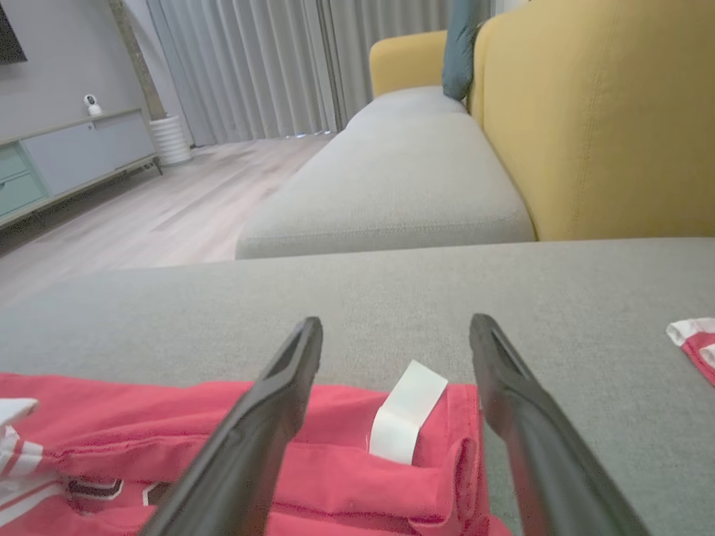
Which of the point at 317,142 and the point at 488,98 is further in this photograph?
the point at 317,142

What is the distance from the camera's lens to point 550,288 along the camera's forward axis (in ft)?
1.077

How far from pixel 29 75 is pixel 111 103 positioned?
0.607 m

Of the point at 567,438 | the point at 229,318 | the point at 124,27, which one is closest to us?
the point at 567,438

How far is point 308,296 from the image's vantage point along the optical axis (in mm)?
386

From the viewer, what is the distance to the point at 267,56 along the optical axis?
3560 millimetres

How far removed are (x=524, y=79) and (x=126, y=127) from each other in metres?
2.879

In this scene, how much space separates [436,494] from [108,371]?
31.6 centimetres

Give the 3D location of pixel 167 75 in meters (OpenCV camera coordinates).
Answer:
(-1.804, -1.837, 3.773)

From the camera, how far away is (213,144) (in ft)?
13.339

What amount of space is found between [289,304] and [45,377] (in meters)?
0.207

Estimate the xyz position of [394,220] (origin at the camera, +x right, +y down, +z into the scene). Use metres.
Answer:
(0.065, -0.082, 0.644)

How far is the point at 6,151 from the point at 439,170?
2342 mm

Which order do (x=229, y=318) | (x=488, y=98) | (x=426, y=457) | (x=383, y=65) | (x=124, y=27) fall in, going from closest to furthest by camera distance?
(x=426, y=457) < (x=229, y=318) < (x=488, y=98) < (x=383, y=65) < (x=124, y=27)

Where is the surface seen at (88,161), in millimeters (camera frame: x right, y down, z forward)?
(-1678, -664, 2456)

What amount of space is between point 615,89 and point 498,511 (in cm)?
49.6

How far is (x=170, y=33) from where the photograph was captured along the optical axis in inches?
143.01

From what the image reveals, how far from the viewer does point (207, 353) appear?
1.081ft

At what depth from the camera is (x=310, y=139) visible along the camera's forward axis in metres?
3.500

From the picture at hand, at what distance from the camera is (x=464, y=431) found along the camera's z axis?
19.0cm

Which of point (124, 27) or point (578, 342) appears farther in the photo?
point (124, 27)

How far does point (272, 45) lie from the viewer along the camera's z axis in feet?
11.511

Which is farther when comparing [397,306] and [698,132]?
[698,132]
